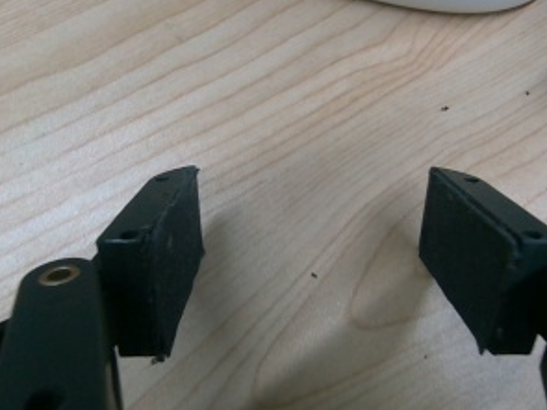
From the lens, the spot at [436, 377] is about 9.6 cm away.
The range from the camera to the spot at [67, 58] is 13.1 cm.
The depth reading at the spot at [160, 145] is 12.0 cm.
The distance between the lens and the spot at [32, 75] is 12.8 cm.
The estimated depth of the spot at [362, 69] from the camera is 13.0 cm.
